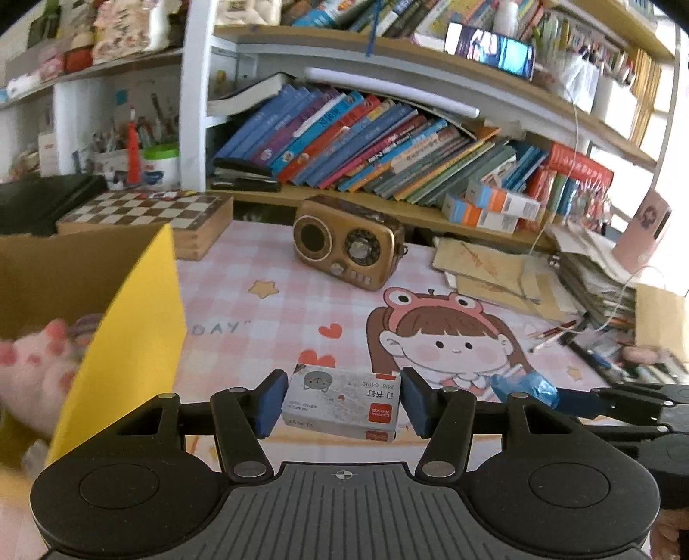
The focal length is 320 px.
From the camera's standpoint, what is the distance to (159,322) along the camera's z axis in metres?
0.21

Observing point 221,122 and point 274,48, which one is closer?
point 274,48

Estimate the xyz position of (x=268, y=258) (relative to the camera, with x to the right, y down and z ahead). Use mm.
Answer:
(-104, -52, 422)

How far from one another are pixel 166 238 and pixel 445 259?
0.40 metres

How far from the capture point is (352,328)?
33.7cm

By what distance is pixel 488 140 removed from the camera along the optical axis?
512 mm

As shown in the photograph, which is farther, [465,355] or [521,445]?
[465,355]

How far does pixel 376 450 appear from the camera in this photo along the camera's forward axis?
226mm

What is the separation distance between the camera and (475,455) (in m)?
0.23

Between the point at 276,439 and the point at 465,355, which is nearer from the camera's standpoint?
the point at 276,439

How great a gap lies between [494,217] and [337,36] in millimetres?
413

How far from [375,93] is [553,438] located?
56.2 cm

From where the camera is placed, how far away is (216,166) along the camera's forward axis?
50.3 cm

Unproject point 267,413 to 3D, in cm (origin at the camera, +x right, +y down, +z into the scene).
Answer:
(-2.7, 3.9, 10.2)

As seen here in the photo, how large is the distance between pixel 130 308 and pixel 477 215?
21.62 inches

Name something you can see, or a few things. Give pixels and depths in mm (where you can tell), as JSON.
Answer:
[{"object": "yellow open box", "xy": [125, 328], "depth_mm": 150}, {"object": "small grey staple box", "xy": [342, 400], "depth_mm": 127}, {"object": "brown retro radio", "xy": [349, 250], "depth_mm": 373}, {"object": "chessboard box", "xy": [150, 215], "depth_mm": 387}, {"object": "pink plush", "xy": [34, 366]}]

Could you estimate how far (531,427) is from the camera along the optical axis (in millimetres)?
79

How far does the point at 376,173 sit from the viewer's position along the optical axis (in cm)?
55.5
